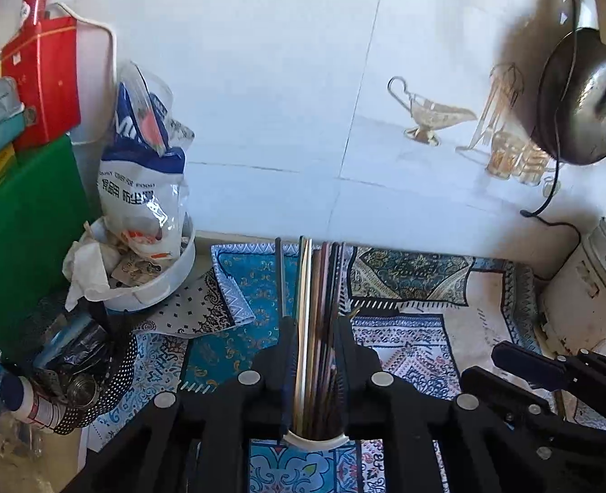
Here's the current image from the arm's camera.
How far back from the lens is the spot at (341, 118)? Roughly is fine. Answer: 32 centimetres
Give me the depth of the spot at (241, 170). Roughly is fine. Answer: 38 centimetres
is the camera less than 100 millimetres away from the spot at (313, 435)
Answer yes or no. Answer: no
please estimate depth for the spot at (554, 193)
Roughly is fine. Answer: 35 centimetres
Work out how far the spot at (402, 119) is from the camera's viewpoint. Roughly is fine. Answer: 32 centimetres
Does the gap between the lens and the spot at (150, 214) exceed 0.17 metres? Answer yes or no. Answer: yes
